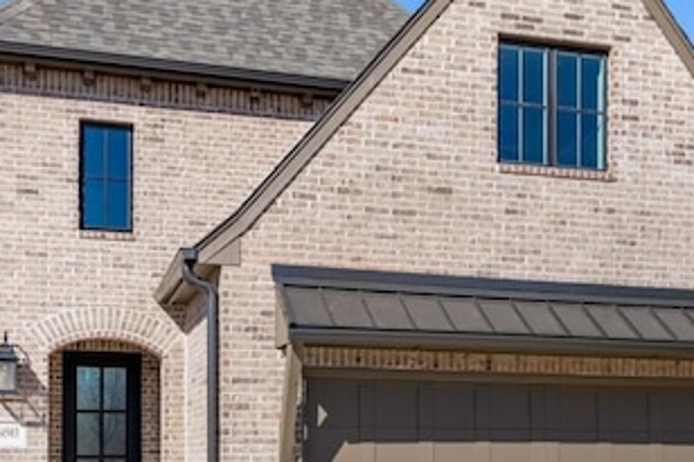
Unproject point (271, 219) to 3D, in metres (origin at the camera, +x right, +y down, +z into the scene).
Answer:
(-0.79, -0.12, 10.32)

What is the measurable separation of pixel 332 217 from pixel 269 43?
419 cm

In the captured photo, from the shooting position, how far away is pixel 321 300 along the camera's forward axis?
32.7ft

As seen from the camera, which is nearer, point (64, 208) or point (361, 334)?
point (361, 334)

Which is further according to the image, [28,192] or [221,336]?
[28,192]

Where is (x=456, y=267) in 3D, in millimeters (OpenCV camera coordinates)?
(1207, 401, 10908)

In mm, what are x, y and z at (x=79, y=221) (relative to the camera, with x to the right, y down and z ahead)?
(-3438, -115, 12621)

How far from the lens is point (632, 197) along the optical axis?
11.6m

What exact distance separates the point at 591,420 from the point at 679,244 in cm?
236

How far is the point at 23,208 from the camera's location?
12.4 metres

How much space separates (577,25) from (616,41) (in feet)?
1.74

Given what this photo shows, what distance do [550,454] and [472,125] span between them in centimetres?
378

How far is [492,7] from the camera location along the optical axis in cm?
1125

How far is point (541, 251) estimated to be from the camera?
11.2 m

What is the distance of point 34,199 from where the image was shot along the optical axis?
1242 cm

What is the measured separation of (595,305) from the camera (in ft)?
36.2

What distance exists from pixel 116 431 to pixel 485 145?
6242mm

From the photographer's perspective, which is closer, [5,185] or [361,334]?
[361,334]

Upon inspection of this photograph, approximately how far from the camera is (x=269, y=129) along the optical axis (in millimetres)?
13385

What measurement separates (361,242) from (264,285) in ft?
3.86

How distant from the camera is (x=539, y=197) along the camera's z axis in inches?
445
